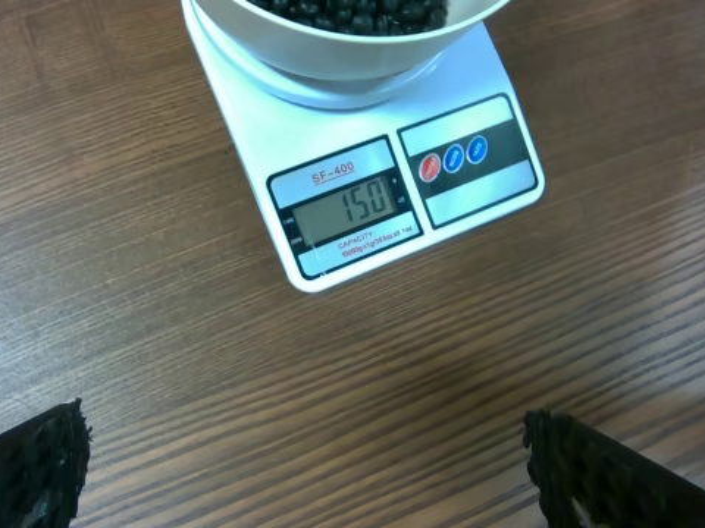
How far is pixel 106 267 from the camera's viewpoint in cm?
23.1

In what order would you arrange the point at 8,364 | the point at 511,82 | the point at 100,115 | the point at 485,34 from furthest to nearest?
the point at 511,82, the point at 485,34, the point at 100,115, the point at 8,364

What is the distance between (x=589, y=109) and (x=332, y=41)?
0.673 ft

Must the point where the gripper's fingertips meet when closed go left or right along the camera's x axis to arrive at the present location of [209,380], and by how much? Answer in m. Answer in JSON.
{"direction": "left", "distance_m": 0.065}

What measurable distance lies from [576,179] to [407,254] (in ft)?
0.396

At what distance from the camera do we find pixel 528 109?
0.951ft

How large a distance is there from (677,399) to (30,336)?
1.166 ft

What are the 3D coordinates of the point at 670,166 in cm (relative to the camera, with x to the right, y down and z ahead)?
(19.5, -6.0, 30.6)

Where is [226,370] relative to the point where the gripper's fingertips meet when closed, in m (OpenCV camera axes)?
(-0.056, 0.020, 0.143)

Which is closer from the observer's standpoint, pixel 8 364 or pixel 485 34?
pixel 8 364

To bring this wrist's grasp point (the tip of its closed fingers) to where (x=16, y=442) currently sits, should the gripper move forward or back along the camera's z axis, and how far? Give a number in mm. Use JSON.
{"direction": "back", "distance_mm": 24}

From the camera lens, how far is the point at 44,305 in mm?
224

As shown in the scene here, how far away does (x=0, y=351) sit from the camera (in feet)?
0.712

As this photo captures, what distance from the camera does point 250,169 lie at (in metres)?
0.230

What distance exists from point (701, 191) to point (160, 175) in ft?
1.057

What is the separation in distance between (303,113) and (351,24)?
0.156ft

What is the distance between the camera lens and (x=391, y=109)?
247 millimetres

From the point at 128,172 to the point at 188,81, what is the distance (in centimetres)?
5.9

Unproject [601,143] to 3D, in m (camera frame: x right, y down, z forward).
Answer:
(0.150, -0.073, 0.297)

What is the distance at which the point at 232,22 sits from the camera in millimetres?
172

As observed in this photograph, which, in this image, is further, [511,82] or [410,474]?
[511,82]

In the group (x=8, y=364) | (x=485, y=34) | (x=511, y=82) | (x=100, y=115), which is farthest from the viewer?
(x=511, y=82)

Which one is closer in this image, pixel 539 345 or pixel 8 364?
pixel 8 364

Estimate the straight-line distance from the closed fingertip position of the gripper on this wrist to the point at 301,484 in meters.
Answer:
0.166

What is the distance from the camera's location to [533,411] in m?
0.269

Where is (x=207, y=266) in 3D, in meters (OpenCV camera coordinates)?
(-0.075, 0.001, 0.242)

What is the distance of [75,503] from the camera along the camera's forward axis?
8.9 centimetres
